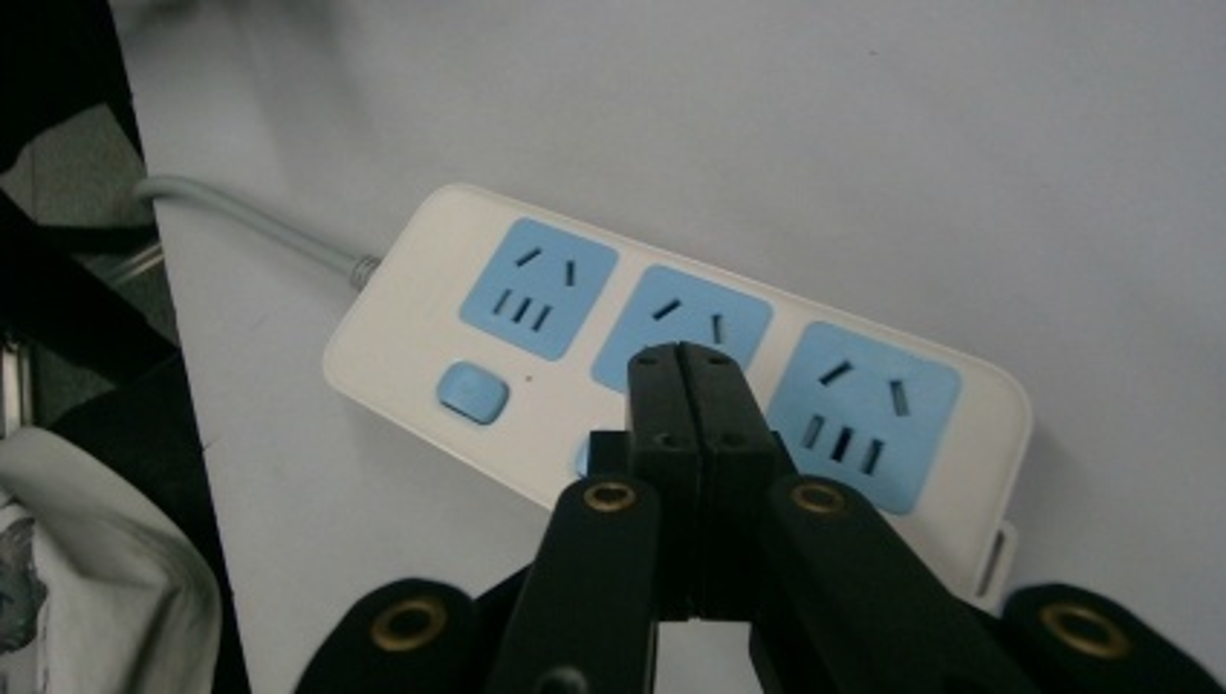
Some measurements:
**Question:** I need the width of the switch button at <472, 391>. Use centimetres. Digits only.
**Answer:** 1.2

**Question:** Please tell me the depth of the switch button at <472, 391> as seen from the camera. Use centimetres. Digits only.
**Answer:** 15.7

